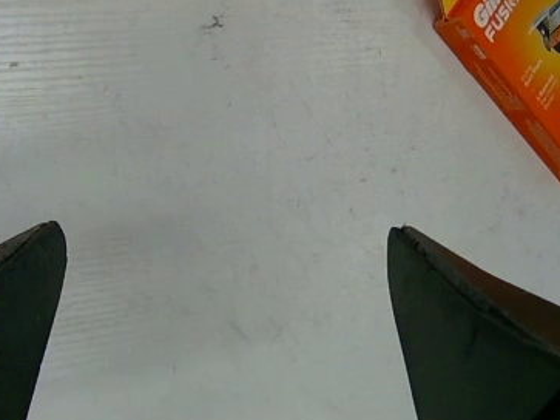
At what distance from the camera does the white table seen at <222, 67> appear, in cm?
33.0 cm from the camera.
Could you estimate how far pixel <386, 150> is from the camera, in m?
It's roughly 0.386 m from the lens.
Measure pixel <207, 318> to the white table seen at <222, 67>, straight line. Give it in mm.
Around 141 mm.
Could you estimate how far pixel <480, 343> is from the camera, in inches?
Pixel <480, 343> sits about 3.7 in away.
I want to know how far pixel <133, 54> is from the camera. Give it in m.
Approximately 0.308 m.
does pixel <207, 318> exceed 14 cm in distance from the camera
Yes.
